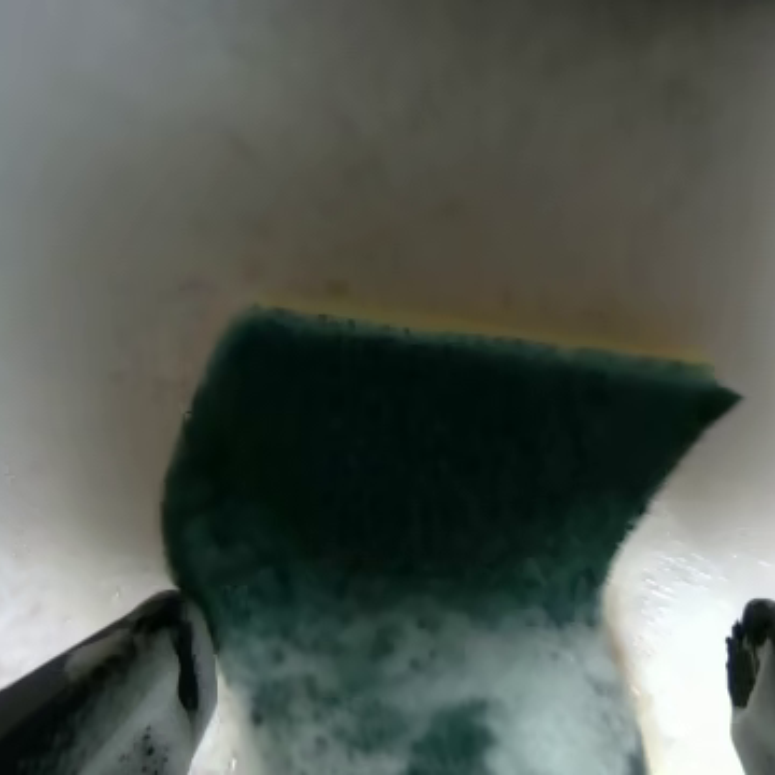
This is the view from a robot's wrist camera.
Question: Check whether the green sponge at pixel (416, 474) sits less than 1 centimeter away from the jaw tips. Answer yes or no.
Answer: no

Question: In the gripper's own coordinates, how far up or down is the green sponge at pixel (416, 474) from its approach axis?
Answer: up by 2.2 cm

